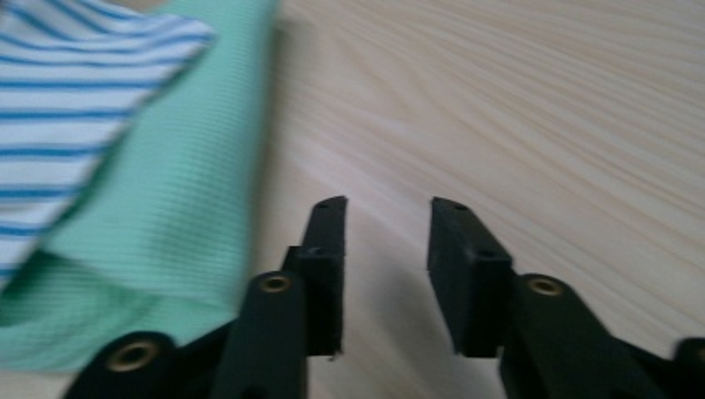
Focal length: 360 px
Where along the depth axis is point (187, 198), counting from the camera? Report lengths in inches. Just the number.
4.9

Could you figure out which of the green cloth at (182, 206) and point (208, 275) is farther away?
green cloth at (182, 206)

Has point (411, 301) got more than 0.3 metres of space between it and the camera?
no

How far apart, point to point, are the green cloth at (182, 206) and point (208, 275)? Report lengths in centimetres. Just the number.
3.4

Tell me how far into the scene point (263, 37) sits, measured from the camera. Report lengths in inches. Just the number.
6.9

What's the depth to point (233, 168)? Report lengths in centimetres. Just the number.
13.7

